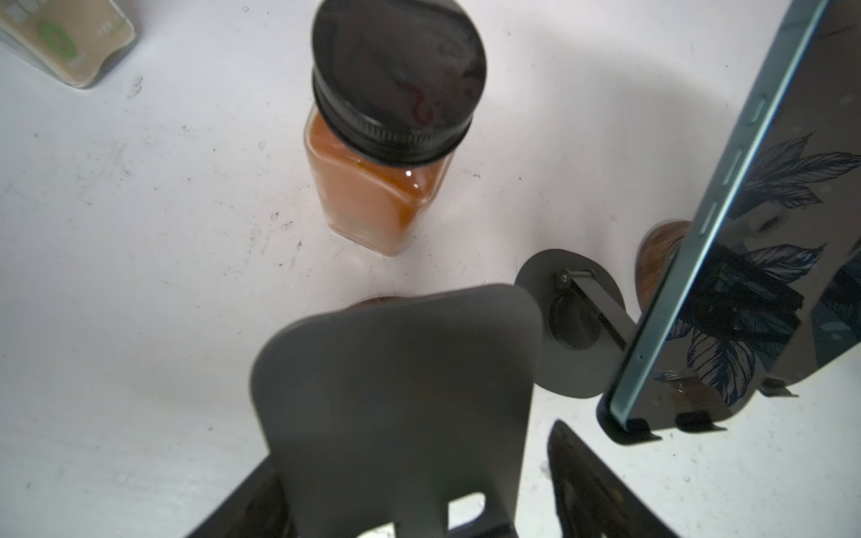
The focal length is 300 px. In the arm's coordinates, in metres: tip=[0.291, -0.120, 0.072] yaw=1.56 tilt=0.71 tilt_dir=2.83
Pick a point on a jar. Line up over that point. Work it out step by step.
Jar: at (399, 53)
Spot straight below the gripper: (394, 394)
Gap right in the picture: about -0.017 m
Gap up in the picture: about 0.090 m
Picture right, in the arm's axes = (cos(yaw), sin(yaw)) = (cos(1.56), sin(1.56)) = (0.011, 1.000)
Picture up, in the arm's axes = (-sin(yaw), cos(yaw)) = (-1.000, 0.011)
Move = gap right * picture right + gap up * picture up = -0.017 * (0.011, 1.000) + 0.090 * (-1.000, 0.011) = (-0.090, -0.016) m
Target = tip + move = (0.291, -0.120) + (-0.090, -0.016) = (0.201, -0.136) m
Distance to move = sqrt((-0.090)^2 + (-0.016)^2) = 0.091 m
Already lined up (within 0.02 m)? 0.091 >= 0.02, so no
